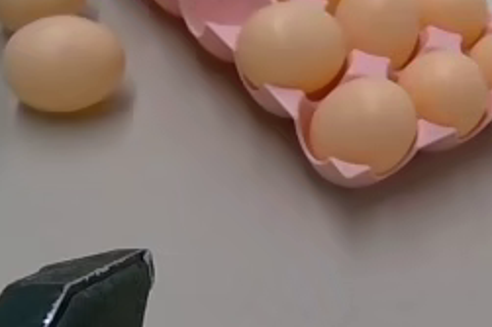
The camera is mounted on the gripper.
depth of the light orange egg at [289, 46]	305 millimeters
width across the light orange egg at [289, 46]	44 millimeters
